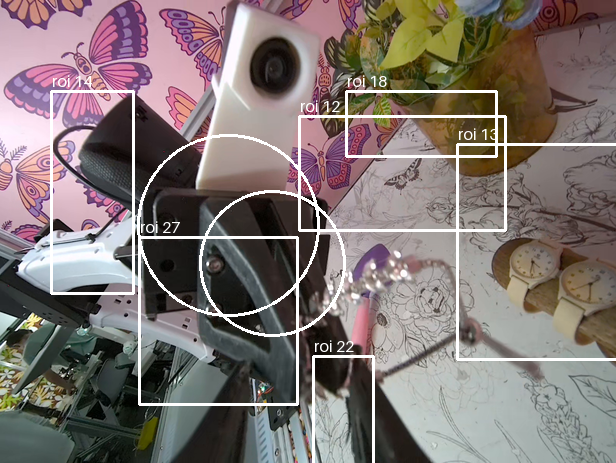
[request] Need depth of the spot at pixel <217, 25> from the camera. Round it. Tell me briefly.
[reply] Roughly 0.54 metres.
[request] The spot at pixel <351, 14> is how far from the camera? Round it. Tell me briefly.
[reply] The spot at pixel <351, 14> sits about 0.60 metres away.
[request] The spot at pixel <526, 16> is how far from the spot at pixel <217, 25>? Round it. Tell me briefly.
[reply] I get 0.55 metres.
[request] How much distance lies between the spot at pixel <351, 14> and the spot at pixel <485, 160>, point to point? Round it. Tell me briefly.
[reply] My estimate is 0.46 metres.
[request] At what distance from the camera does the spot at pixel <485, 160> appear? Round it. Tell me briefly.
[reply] The spot at pixel <485, 160> sits about 0.39 metres away.
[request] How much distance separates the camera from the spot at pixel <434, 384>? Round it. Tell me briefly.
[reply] About 0.32 metres from the camera.
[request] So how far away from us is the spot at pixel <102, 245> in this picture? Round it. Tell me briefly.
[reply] Approximately 0.26 metres.
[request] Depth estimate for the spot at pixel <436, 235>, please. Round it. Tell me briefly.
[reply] Depth: 0.42 metres.
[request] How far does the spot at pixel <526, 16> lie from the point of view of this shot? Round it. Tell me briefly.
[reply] Estimated at 0.25 metres.
